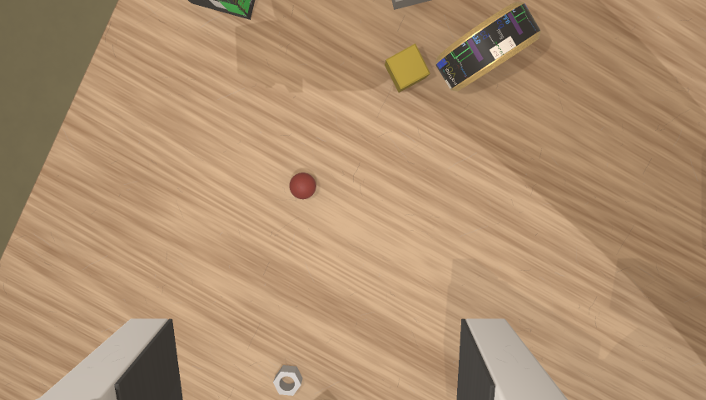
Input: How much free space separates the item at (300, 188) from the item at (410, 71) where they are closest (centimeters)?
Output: 12 centimeters
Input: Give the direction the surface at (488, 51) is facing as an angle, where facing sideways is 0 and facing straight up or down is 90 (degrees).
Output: 72°
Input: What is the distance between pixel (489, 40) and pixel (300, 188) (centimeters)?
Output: 21 centimeters
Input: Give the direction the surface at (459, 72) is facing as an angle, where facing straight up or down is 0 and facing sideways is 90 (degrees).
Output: 58°
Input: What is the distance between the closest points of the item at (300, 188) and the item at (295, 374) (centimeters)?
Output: 18 centimeters
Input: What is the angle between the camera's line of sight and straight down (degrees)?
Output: 8°
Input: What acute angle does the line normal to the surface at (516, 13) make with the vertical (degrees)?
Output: 29°
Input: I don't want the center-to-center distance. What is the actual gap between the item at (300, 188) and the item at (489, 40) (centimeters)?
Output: 15 centimeters
